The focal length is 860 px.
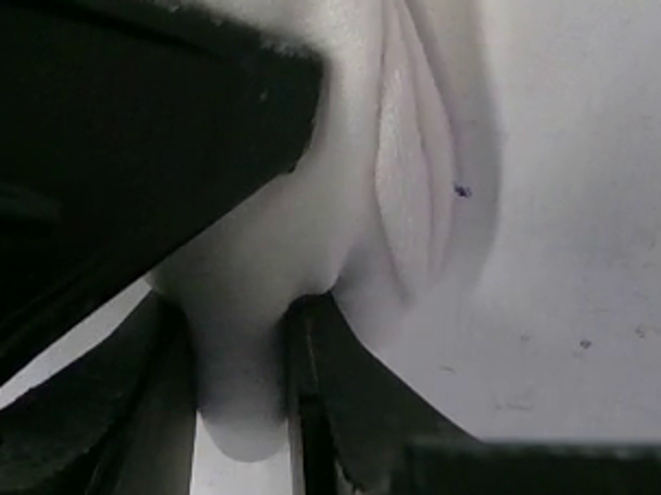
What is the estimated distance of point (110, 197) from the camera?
0.279ft

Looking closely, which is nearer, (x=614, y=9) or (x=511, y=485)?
(x=511, y=485)

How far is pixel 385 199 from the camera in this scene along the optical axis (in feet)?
0.405

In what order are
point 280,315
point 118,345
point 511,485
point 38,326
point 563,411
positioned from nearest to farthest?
1. point 511,485
2. point 38,326
3. point 118,345
4. point 280,315
5. point 563,411

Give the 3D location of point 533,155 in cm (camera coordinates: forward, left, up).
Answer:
(12.5, -2.9, 1.3)

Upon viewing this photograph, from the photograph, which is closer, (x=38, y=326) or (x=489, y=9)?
(x=38, y=326)

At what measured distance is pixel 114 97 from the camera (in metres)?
0.082

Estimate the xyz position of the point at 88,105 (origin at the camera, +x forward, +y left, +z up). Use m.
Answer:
(0.081, 0.023, 0.014)

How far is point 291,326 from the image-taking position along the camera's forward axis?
0.124m

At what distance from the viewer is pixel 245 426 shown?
0.472 ft

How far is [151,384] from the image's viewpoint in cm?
9.4

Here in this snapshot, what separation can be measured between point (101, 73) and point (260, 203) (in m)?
0.039

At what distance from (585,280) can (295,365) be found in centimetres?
5.1

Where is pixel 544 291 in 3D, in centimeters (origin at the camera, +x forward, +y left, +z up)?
(13.8, -3.3, -0.7)

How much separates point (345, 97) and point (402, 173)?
0.016 meters

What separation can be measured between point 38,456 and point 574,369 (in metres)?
0.098

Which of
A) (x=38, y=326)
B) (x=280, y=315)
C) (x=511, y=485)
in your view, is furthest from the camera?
(x=280, y=315)

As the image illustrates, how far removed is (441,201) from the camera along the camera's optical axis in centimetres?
13.3

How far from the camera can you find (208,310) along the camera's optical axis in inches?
4.84

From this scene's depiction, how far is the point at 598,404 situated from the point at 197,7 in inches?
3.71

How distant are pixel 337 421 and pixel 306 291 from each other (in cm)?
4.7

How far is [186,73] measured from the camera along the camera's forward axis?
0.285ft

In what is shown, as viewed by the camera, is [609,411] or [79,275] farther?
[609,411]
